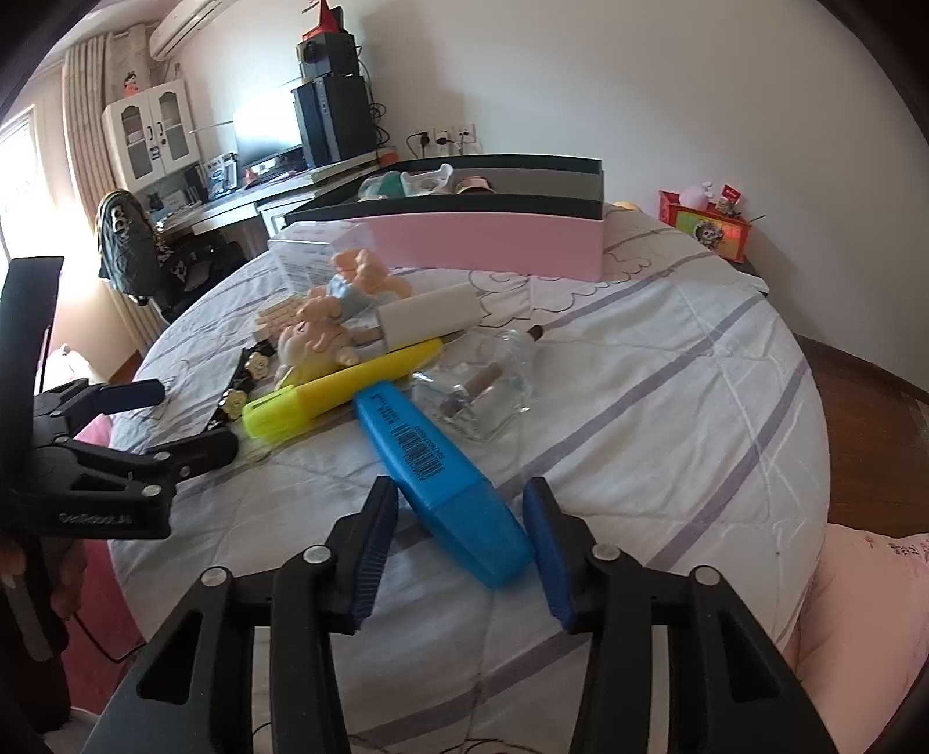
which is nearer, the yellow highlighter at (282, 414) or the blue highlighter at (453, 498) -> The blue highlighter
Width of the blue highlighter at (453, 498) greater than 0.043 m? -> No
Can you estimate how far the yellow highlighter at (282, 414) is from the blue highlighter at (453, 498) in meters? -> Around 0.092 m
